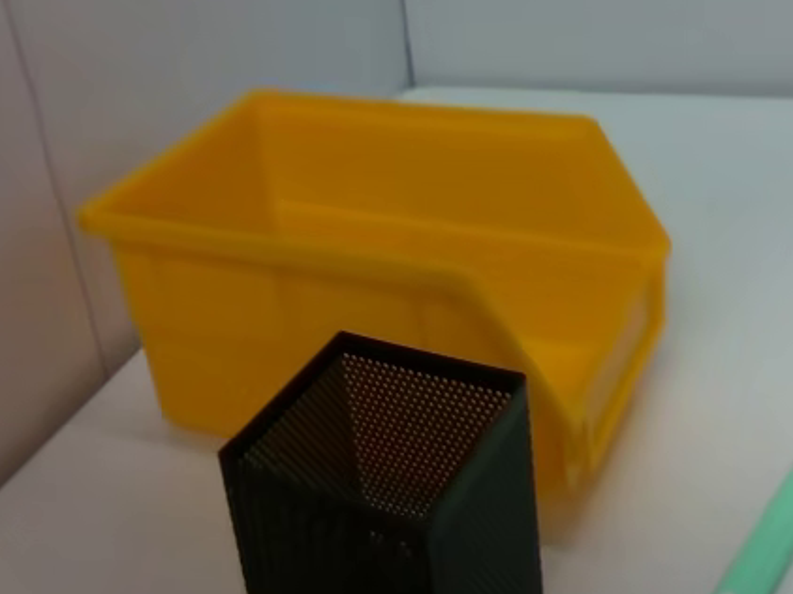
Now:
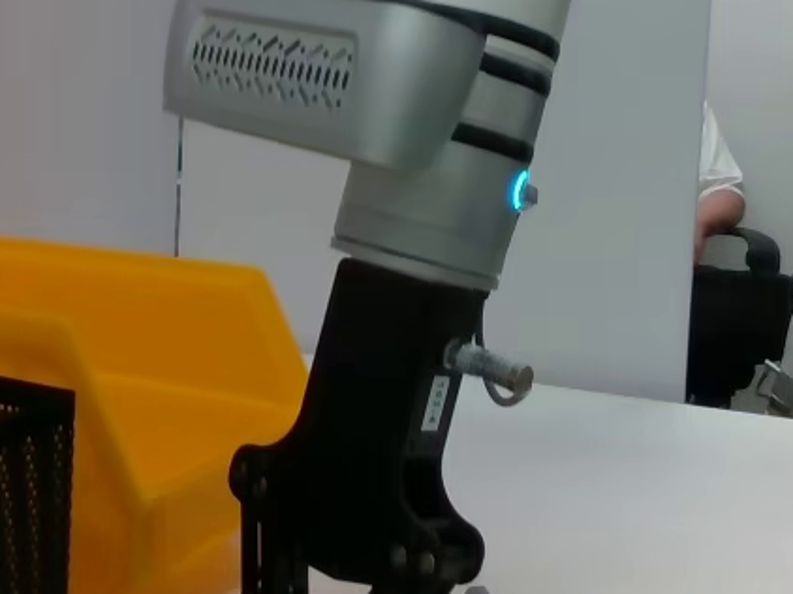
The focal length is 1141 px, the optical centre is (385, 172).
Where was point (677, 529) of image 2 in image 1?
out of view
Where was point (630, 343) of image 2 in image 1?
out of view
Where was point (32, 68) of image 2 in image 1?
out of view
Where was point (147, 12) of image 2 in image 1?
out of view
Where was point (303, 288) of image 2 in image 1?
[544, 22]
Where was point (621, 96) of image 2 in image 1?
out of view
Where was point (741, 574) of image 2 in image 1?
out of view
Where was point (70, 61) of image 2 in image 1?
out of view
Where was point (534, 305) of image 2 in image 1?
out of view
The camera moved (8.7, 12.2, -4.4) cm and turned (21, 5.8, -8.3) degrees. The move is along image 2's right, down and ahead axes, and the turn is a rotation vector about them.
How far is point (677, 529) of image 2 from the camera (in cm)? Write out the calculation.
In image 1: out of view, so can't triangulate
Depth by eye ~ 55.7 cm
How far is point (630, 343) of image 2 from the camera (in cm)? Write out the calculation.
In image 1: out of view, so can't triangulate
Depth by eye ~ 80.9 cm
